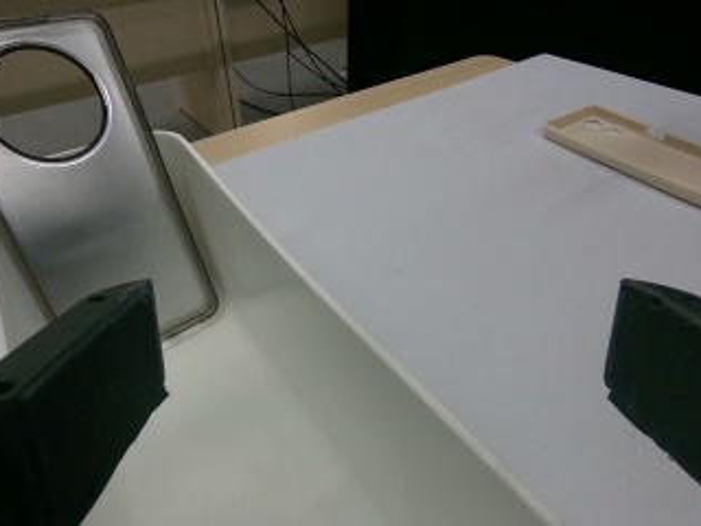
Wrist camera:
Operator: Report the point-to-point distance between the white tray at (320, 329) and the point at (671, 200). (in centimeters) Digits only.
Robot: 33.8
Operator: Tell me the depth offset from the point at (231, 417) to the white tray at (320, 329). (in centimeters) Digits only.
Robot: -5.8
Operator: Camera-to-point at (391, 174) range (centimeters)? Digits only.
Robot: 40.2
